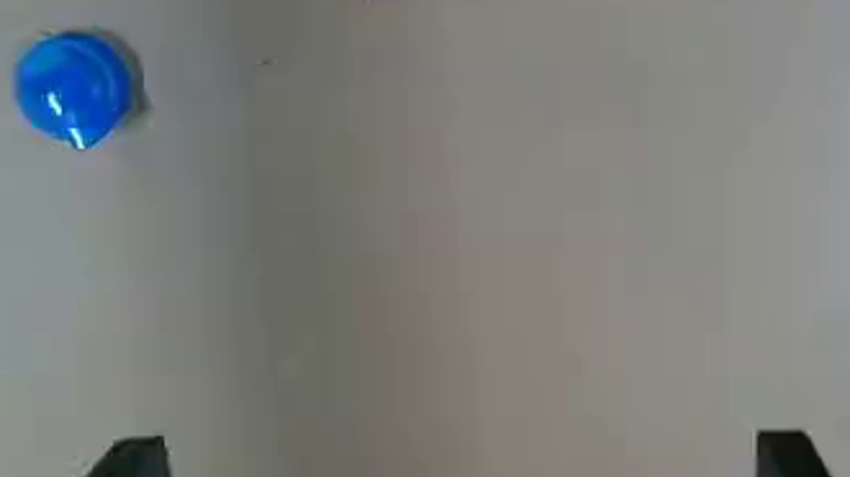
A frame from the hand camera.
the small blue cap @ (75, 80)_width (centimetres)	6.5
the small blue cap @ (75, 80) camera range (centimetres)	55.8
